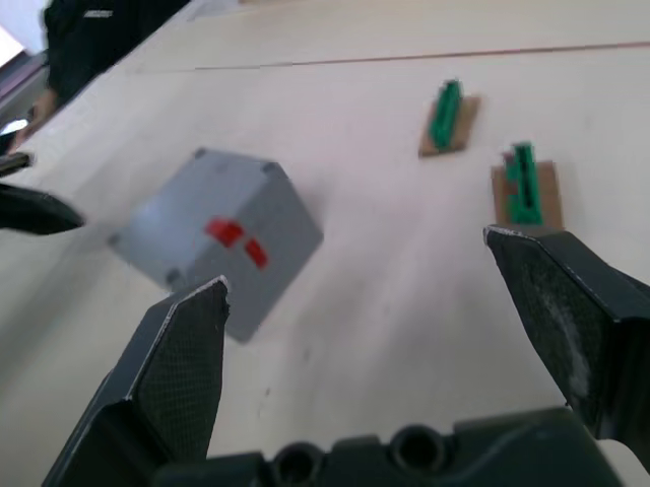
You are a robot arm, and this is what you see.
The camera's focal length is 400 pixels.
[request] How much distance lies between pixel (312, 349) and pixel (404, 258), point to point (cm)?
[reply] ~5.7 centimetres.
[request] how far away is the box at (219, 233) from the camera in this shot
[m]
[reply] ~0.155 metres.
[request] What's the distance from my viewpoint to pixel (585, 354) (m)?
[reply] ~0.067 metres.
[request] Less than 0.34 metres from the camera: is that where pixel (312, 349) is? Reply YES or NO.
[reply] YES.
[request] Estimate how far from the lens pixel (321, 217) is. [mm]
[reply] ~215 millimetres.
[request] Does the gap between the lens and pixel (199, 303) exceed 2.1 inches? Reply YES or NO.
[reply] YES.
